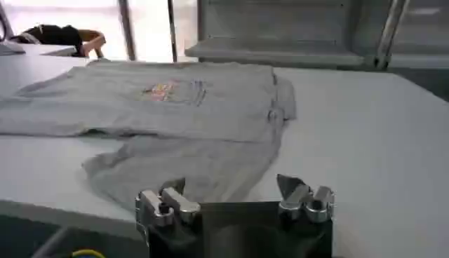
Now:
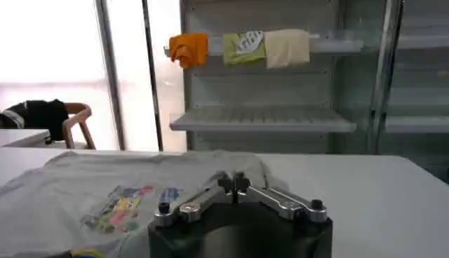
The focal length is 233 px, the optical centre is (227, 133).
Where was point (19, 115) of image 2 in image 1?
[37, 38]
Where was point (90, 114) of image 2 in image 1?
[104, 41]
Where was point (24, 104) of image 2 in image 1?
[40, 28]
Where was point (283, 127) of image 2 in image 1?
[293, 57]
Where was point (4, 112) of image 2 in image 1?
[23, 35]
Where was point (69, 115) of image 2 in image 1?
[83, 41]
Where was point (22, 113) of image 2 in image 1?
[38, 37]
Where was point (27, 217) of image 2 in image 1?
[86, 92]
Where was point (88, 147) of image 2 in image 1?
hidden
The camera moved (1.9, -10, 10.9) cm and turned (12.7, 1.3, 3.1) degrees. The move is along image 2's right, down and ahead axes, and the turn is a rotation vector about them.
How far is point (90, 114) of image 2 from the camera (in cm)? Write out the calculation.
In image 1: (104, 41)
Lens distortion: small
With the camera's turn undone = (104, 41) rotated by (-12.7, -1.3, -3.1) degrees = (101, 102)
Shift in y = 102 - 114 = -12 px
Pixels from centre = 102 - 133 = -31 px
Depth = (focal length * move down - pixels from centre * move ahead) / shift = (233 * (-10) - (-31) * 10.9) / (-12) = (-2330 - (-337.9)) / (-12) = -1992.1 / (-12) = 166.0 cm
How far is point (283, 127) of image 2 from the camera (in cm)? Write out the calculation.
In image 1: (293, 57)
Lens distortion: small
With the camera's turn undone = (293, 57) rotated by (-12.7, -1.3, -3.1) degrees = (282, 108)
Shift in y = 108 - 127 = -19 px
Pixels from centre = 108 - 133 = -25 px
Depth = (focal length * move down - pixels from centre * move ahead) / shift = (233 * (-10) - (-25) * 10.9) / (-19) = (-2330 - (-272.5)) / (-19) = -2057.5 / (-19) = 108.3 cm
